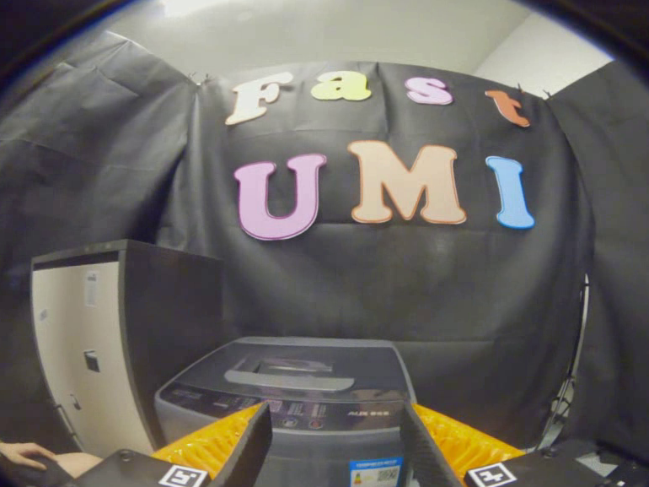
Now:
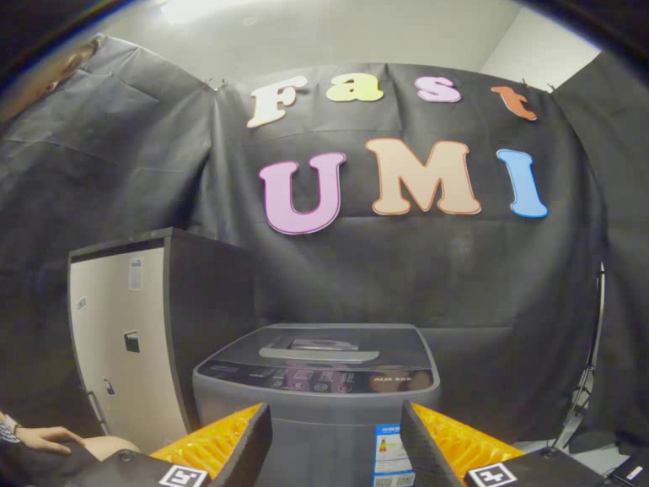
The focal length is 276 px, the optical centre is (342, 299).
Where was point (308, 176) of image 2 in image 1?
[286, 179]
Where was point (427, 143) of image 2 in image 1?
[414, 147]
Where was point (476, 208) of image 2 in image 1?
[461, 217]
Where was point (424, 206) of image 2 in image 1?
[406, 214]
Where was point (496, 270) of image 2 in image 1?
[478, 283]
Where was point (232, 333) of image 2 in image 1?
[198, 352]
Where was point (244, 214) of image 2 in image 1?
[216, 217]
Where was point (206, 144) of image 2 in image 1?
[182, 141]
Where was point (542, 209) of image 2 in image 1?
[529, 220]
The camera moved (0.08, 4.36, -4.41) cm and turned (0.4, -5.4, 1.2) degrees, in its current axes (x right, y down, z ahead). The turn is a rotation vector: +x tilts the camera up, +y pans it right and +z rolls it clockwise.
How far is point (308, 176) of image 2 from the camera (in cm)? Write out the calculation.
In image 1: (286, 179)
Lens distortion: too large to triangulate
Depth by eye ≈ 82.3 cm
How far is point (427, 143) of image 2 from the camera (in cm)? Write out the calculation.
In image 1: (414, 147)
Lens distortion: too large to triangulate
Depth by eye ≈ 75.6 cm
